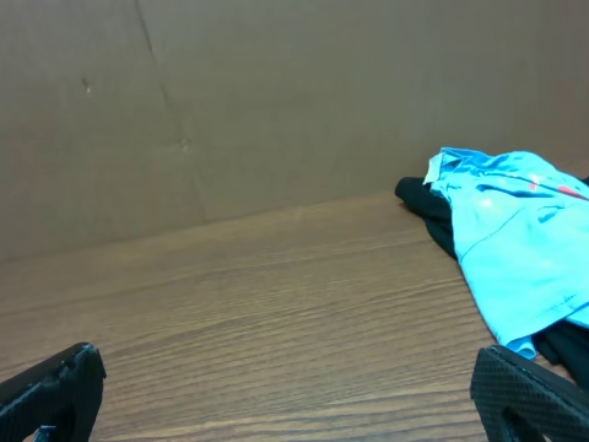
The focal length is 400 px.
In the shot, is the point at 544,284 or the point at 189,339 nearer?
the point at 544,284

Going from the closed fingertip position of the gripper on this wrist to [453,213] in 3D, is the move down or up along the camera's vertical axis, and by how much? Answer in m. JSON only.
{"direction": "up", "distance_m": 0.044}

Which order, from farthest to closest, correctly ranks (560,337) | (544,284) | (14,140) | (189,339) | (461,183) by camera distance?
(14,140), (461,183), (189,339), (544,284), (560,337)

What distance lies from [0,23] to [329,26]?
41.9 cm

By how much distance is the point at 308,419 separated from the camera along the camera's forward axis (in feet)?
0.960

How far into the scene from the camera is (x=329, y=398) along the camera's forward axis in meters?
0.305

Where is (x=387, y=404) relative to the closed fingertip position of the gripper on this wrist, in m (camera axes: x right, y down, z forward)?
(0.070, 0.100, 0.197)

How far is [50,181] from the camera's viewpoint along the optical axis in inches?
23.32

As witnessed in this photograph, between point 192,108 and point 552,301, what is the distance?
0.479 metres

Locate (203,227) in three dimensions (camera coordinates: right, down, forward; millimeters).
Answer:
(-146, 11, 634)

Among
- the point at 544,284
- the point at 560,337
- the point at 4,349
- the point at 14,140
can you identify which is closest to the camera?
the point at 560,337

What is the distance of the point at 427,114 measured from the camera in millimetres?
586

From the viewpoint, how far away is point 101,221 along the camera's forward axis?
2.063ft

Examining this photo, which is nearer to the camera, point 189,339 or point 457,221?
point 189,339

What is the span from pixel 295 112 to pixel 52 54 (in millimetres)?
331

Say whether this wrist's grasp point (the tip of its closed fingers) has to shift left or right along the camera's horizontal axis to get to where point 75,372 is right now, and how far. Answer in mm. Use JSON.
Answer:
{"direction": "left", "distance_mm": 44}

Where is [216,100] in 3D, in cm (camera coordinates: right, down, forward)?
(-10.9, -16.9, 55.5)

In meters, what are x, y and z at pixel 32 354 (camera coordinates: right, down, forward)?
(-0.279, 0.142, 0.416)

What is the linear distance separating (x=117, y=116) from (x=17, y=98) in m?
0.132

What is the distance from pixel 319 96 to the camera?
22.13 inches

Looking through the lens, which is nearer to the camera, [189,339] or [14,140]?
[189,339]

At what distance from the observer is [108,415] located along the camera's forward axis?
326 millimetres

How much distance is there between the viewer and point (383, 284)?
422 millimetres

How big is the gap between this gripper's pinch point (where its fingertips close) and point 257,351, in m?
0.283

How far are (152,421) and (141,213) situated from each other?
0.381 meters

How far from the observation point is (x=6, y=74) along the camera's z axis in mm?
518

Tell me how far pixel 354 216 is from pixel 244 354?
0.912ft
